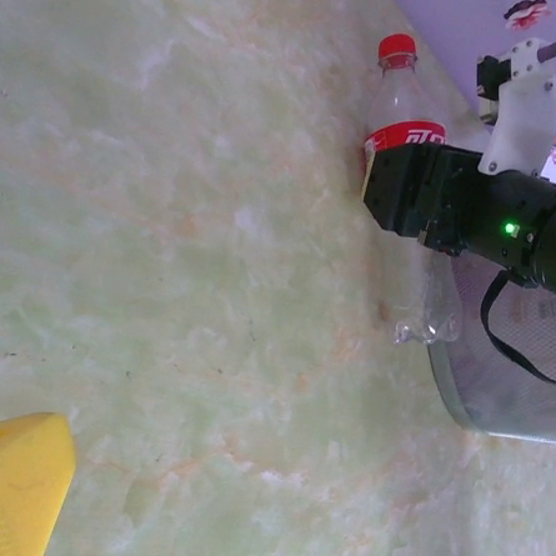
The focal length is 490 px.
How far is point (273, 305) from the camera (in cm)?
30.1
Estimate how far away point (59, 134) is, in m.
0.215
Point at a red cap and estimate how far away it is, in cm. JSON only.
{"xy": [400, 43], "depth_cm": 41.8}
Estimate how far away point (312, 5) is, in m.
0.380
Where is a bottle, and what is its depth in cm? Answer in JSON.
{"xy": [419, 300], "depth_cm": 44.3}
